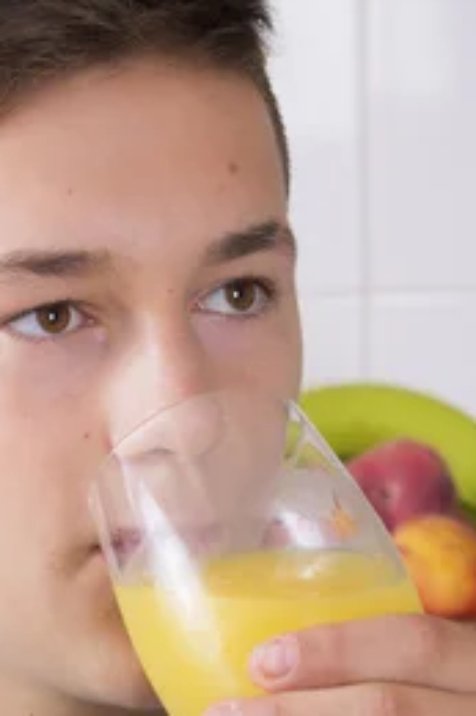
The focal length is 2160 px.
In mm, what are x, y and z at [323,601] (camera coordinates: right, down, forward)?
(28, 81, 716)

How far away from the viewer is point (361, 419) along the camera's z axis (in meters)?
1.58

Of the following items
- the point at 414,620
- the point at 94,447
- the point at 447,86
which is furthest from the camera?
the point at 447,86

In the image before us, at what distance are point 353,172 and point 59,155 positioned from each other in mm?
1006

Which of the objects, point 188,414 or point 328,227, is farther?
point 328,227

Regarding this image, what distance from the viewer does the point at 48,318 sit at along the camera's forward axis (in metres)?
0.82

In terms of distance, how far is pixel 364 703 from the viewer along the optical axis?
25.2 inches

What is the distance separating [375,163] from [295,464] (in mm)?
1083

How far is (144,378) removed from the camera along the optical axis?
0.80 meters

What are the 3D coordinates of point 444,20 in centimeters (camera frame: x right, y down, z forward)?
(17, -28, 181)

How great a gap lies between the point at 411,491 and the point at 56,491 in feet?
2.20

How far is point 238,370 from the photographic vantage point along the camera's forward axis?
0.83m

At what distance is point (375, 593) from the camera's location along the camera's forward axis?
2.40ft

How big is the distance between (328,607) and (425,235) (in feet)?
3.70

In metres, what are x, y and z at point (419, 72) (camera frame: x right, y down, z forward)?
(0.15, -0.24, 1.81)

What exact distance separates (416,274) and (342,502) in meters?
1.08

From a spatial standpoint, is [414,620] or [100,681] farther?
[100,681]

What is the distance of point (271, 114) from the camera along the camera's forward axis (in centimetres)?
95

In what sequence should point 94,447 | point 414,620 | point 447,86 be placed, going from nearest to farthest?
point 414,620 → point 94,447 → point 447,86

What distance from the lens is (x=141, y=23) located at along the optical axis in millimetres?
865

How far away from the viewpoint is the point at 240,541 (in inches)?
29.0

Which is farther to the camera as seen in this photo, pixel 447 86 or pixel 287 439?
pixel 447 86

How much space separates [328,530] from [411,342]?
3.60 ft
